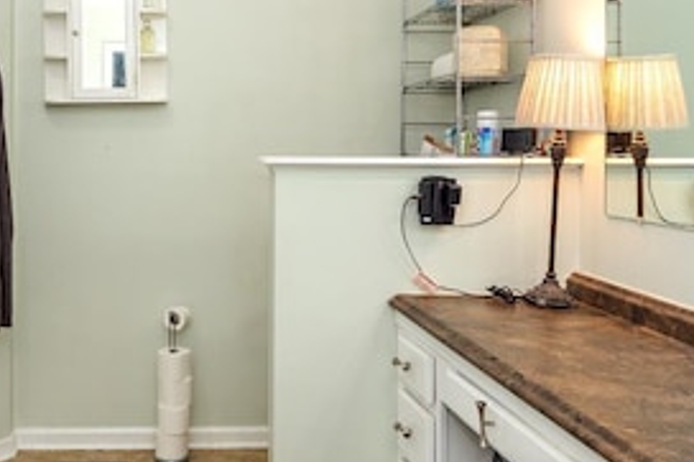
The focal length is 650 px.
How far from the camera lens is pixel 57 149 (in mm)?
2663

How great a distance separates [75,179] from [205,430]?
124 cm

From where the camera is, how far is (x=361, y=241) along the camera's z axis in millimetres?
2068

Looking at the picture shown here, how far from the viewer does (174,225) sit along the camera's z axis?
9.40 feet

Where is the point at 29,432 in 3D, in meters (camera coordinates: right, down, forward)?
(-1.39, 0.89, 2.76)

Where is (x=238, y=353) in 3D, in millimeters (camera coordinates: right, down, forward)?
(-508, 538, 2998)

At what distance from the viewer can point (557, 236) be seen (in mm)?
2230

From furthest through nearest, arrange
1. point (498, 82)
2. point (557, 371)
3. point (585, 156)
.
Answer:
point (498, 82), point (585, 156), point (557, 371)

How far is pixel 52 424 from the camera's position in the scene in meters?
2.80

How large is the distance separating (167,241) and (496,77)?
149cm

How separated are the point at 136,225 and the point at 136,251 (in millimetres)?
114

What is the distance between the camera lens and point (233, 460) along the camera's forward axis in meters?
2.90

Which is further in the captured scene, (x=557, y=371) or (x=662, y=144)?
(x=662, y=144)

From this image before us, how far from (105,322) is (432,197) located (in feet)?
5.27

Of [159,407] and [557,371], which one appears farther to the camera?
[159,407]

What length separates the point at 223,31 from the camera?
2806 millimetres

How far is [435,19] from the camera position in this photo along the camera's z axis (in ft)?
9.51

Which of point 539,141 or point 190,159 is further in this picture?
point 190,159

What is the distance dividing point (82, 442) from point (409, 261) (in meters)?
1.73

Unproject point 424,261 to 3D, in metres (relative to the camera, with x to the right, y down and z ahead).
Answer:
(0.20, 0.08, 2.13)

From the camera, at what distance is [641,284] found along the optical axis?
2023mm

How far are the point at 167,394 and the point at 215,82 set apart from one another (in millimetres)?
1348

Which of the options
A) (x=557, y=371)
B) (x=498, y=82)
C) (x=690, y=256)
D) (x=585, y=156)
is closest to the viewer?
(x=557, y=371)
